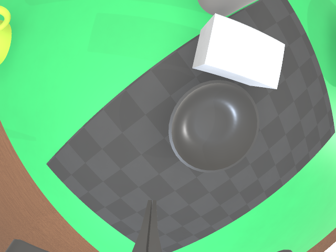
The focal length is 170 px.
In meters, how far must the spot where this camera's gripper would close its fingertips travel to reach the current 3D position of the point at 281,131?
0.198

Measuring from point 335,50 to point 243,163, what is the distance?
0.888ft

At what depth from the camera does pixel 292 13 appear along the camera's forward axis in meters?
0.155

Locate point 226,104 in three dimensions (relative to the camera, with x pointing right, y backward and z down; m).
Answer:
(0.067, -0.184, -0.025)

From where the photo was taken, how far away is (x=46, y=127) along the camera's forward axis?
18.8 centimetres

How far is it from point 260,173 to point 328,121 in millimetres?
168

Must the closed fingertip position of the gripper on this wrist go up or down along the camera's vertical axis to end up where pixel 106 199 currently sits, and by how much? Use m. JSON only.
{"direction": "down", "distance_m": 0.046}

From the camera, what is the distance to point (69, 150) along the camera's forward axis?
0.646ft

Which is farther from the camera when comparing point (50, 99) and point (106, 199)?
point (106, 199)

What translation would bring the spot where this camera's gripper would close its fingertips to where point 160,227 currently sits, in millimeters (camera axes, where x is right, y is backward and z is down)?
(0, -111, 103)

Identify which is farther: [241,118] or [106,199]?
[106,199]

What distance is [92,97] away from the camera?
0.182 metres

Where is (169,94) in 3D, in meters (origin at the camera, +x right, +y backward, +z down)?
(0.002, -0.184, -0.035)

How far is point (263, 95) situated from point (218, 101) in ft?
0.215

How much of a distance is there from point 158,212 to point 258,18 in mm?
303

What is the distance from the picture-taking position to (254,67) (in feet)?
0.409

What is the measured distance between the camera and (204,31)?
0.143 m

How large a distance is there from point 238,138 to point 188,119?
6.6cm

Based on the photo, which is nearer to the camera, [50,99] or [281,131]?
[50,99]

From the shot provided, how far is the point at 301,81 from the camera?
0.184 metres

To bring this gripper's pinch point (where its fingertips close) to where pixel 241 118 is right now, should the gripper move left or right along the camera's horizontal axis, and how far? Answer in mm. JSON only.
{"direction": "right", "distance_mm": 99}

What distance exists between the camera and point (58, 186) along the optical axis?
0.702 ft

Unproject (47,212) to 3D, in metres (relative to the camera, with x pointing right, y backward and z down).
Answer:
(-1.022, -1.036, 0.737)

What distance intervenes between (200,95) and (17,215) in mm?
2045

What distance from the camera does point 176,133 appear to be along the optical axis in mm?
180
